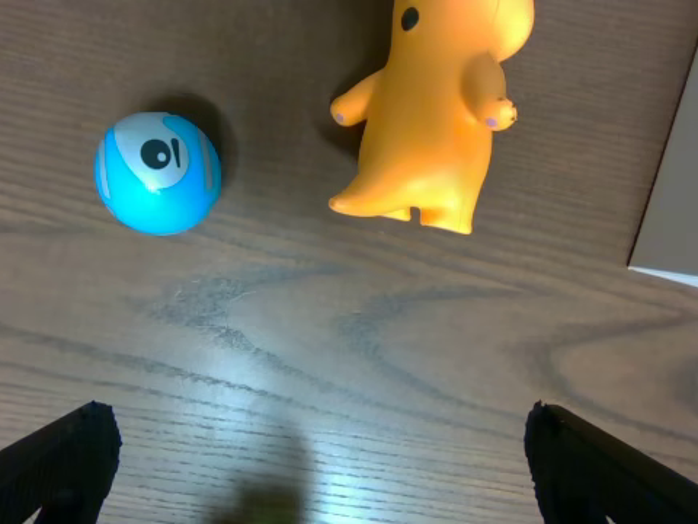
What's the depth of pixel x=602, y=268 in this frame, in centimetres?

29.1 cm.

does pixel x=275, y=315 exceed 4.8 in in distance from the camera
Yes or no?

yes

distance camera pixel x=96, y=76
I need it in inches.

That's 9.7 in.

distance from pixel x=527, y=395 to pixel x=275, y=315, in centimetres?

Straight line: 16.0 cm.

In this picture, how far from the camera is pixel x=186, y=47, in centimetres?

Around 25.1 cm.

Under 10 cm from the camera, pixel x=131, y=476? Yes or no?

no

